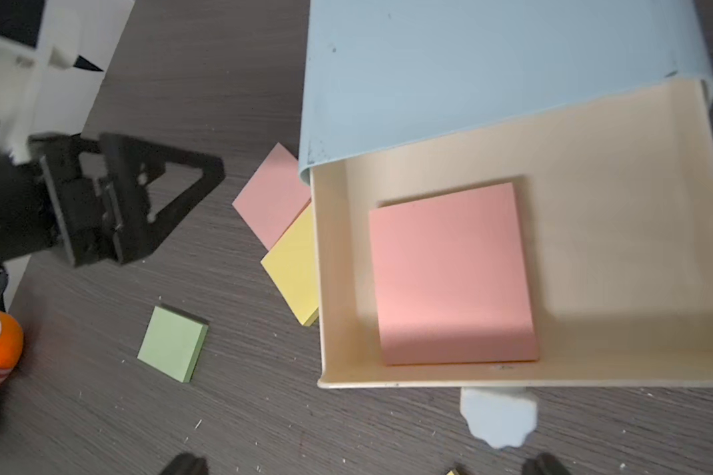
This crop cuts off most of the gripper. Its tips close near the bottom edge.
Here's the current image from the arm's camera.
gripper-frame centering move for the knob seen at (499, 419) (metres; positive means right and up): (0.049, -0.058)
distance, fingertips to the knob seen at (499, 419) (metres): 0.099
